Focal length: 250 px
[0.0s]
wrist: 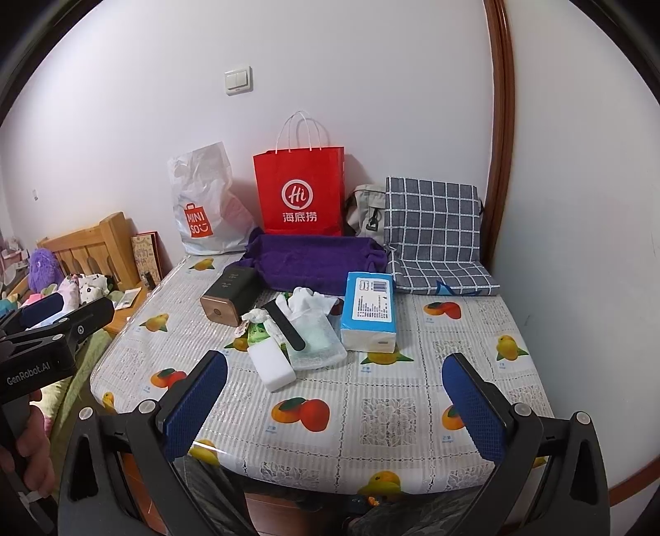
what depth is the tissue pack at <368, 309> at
about 16.6 inches
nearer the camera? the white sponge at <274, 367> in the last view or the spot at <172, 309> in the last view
the white sponge at <274, 367> in the last view
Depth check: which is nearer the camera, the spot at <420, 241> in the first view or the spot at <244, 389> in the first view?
the spot at <244, 389> in the first view
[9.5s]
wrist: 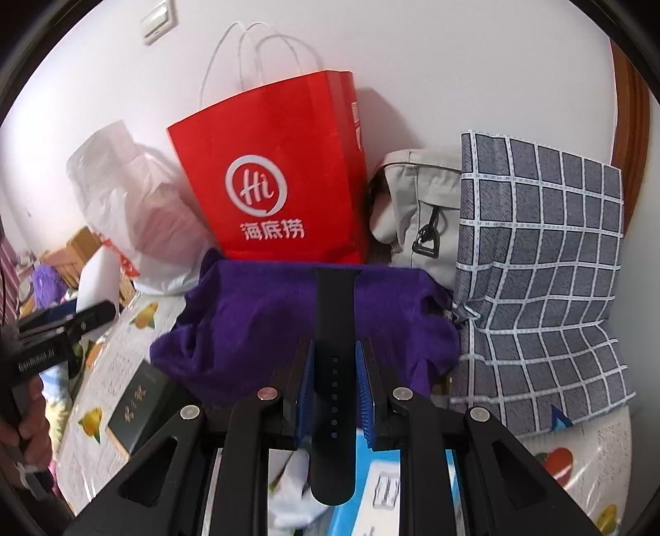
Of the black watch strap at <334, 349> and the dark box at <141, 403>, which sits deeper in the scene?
the dark box
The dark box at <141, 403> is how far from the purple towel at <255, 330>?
about 7.2 inches
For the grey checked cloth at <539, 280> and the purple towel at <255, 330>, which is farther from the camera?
the purple towel
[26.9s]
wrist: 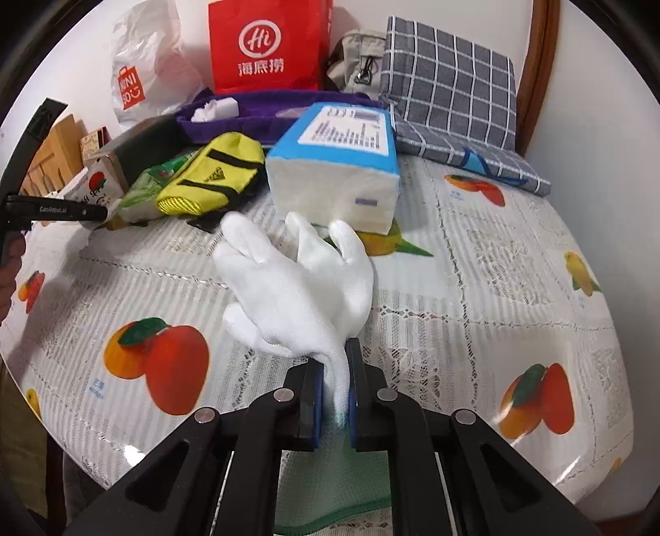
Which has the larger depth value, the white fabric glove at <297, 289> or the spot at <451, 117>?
the spot at <451, 117>
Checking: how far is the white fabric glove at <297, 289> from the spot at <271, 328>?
about 0.8 inches
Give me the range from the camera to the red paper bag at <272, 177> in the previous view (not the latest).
about 10.8 inches
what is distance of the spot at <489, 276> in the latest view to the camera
about 6.7 inches
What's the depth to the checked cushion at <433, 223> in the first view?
about 23.9 inches
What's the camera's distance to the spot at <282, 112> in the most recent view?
about 13.7 inches
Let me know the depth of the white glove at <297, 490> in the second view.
about 7.1 inches
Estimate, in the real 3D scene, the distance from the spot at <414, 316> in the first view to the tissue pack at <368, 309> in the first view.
about 4.8 inches
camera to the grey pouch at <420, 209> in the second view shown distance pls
about 11.1 inches
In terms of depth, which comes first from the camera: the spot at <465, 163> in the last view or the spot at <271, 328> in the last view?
the spot at <271, 328> in the last view
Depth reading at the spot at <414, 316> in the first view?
about 19.1 inches
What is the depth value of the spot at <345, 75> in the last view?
about 14.6 inches
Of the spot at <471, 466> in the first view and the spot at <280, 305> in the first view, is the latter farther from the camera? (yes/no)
yes
